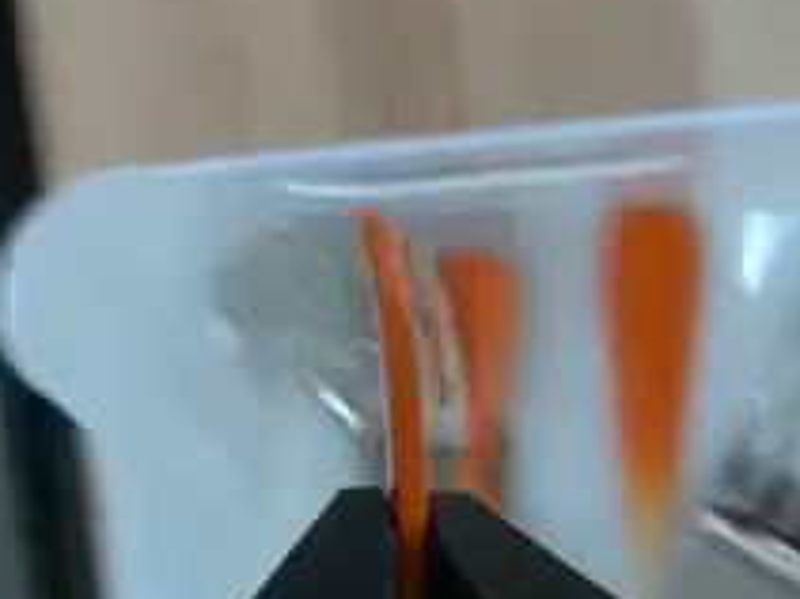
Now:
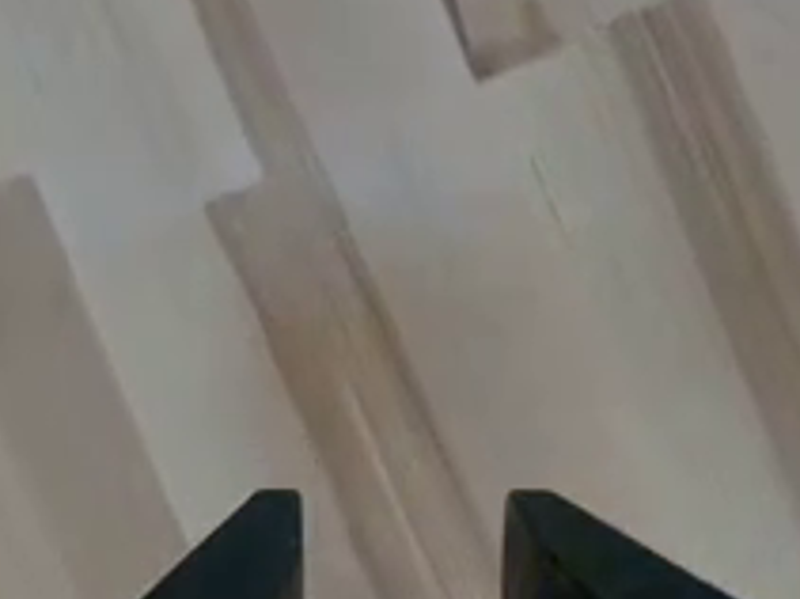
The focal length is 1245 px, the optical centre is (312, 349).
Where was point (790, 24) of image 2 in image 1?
out of view
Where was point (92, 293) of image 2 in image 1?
out of view
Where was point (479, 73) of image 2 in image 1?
out of view
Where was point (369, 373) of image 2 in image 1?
out of view
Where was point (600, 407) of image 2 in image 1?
out of view
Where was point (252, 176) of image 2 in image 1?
out of view
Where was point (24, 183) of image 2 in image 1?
out of view
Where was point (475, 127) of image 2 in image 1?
out of view
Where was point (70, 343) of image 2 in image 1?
out of view
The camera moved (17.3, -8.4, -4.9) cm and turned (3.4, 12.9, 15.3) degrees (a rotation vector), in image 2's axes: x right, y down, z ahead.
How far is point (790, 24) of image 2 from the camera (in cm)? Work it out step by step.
Same point in image 1: out of view, so can't triangulate
Estimated depth ≈ 22.0 cm
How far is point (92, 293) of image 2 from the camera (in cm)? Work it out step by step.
Same point in image 1: out of view, so can't triangulate
Estimated depth ≈ 24.8 cm
